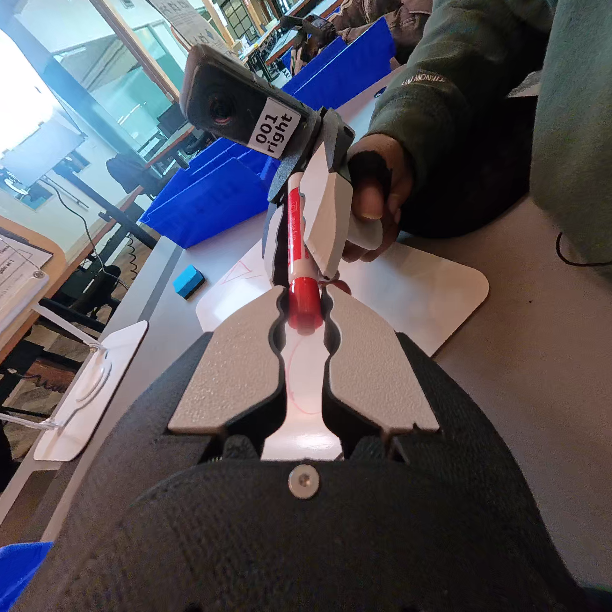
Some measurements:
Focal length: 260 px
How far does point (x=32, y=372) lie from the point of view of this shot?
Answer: Approximately 1.256 m
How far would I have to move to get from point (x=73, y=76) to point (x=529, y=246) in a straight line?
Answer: Approximately 6.803 m
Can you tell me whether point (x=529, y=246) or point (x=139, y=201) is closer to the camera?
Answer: Point (x=529, y=246)
